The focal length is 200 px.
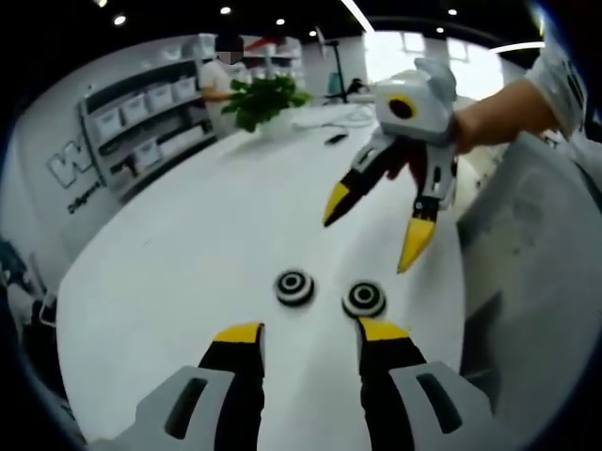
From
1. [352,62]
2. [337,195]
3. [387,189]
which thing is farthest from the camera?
[352,62]

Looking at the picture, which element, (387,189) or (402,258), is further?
(387,189)

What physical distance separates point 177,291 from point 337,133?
2.380 ft

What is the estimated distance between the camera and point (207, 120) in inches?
92.86

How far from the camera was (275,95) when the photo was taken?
61.3 centimetres

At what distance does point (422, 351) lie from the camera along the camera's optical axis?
0.14m

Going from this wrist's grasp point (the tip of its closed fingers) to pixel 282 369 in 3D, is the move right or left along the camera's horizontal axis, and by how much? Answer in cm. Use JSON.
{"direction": "left", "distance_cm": 2.6}

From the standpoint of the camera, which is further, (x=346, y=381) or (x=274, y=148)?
(x=274, y=148)

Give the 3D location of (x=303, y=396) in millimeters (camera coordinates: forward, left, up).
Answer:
(132, 3, -145)

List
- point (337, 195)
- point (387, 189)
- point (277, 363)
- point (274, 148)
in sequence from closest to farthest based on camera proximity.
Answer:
point (277, 363) → point (337, 195) → point (387, 189) → point (274, 148)

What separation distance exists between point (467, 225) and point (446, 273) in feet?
0.34

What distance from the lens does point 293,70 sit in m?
3.37

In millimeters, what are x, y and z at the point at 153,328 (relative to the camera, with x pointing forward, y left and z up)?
(196, 216, -137)

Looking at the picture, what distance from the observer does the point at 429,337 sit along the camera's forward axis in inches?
5.85

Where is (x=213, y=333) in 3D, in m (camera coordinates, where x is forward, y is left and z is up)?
(0.191, 0.108, -0.117)

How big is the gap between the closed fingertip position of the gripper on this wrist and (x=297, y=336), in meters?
0.08

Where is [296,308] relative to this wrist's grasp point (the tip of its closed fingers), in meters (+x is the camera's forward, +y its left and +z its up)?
(0.090, 0.015, -0.025)

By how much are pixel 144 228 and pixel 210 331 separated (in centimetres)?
42.8

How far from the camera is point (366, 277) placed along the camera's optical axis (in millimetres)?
220

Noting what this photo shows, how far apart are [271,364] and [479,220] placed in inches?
12.80

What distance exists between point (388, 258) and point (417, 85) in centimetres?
19.5

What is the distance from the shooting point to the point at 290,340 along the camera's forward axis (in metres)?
0.18

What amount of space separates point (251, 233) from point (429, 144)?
27.9cm

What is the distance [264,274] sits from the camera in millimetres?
249

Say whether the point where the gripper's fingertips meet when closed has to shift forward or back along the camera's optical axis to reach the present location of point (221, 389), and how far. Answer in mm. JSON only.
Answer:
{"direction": "back", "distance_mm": 71}

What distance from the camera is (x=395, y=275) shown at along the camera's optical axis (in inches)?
8.40
